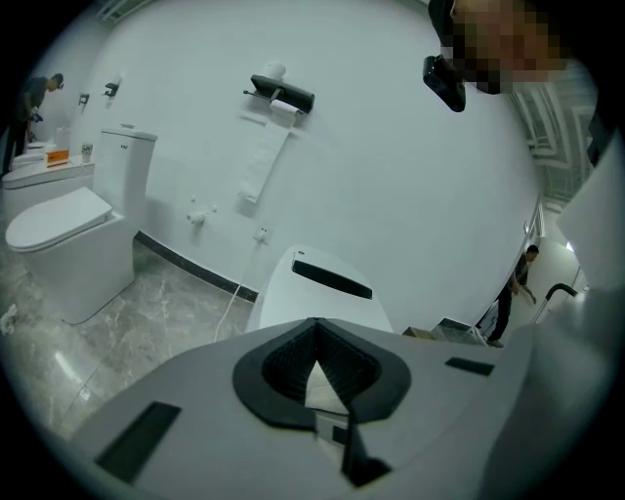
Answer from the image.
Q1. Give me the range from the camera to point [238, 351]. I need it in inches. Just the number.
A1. 2.4

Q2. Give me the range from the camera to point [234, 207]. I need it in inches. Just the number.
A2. 24.9

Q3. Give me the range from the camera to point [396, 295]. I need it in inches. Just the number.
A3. 33.5

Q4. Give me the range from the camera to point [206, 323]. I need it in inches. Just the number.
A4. 22.5

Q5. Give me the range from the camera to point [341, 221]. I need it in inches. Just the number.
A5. 26.4

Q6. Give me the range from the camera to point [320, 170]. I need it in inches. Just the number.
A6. 23.2

